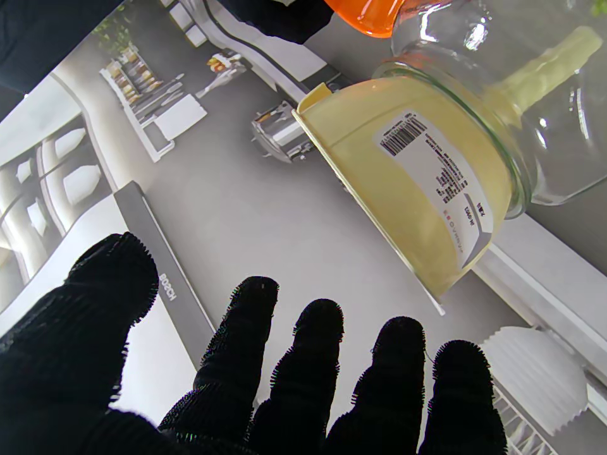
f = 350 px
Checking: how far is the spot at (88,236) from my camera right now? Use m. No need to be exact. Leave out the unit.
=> 0.59
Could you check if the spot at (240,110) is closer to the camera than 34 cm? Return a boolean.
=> False
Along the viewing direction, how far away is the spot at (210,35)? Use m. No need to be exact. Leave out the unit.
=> 0.78
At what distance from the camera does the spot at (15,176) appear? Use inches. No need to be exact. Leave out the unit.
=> 28
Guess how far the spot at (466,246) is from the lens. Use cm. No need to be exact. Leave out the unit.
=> 14
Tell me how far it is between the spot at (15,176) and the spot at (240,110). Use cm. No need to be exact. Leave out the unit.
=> 54
